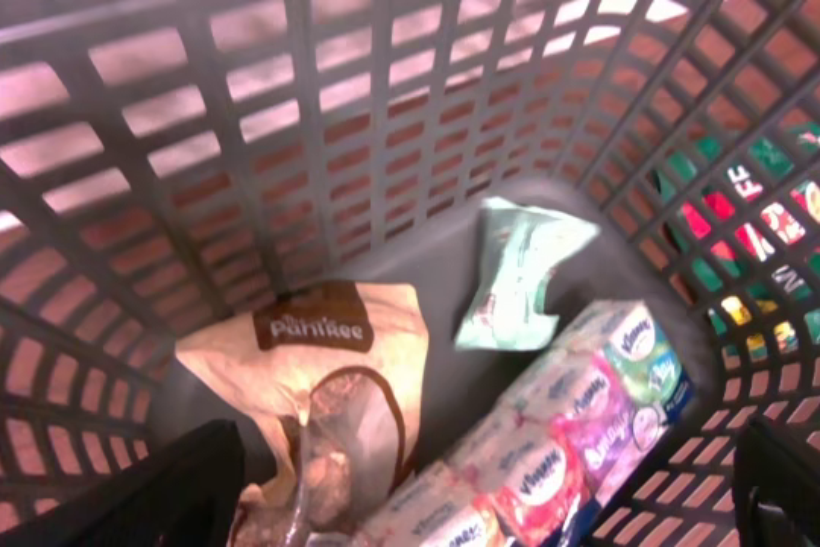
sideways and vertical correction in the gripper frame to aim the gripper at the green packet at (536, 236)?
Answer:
2.6 inches right, 2.4 inches down
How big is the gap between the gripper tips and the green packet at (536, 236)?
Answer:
about 10.9 inches
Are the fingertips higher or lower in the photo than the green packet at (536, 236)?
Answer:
lower
